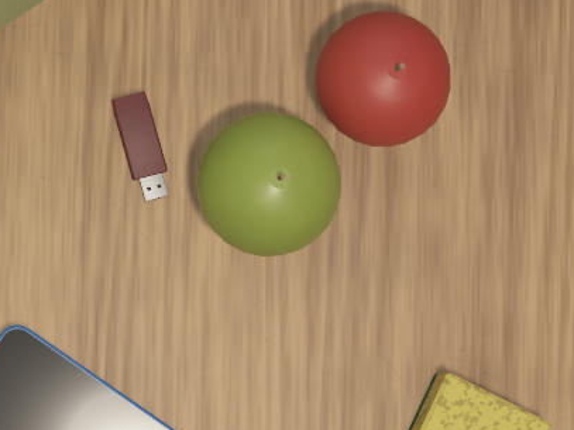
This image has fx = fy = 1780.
[INFO] the spot at pixel (255, 143) distance from viewpoint: 0.844 m
[INFO] the plug @ (141, 144) observed depth: 0.889 m
[INFO] the spot at pixel (79, 423) depth: 0.873 m
[INFO] the spot at pixel (130, 399) distance from viewpoint: 0.879 m
[INFO] the spot at pixel (353, 14) camera distance: 0.919 m
[INFO] the spot at pixel (47, 419) distance to camera: 0.870 m
[INFO] point-to-point distance the spot at pixel (130, 399)–the plug @ (141, 144): 0.127 m
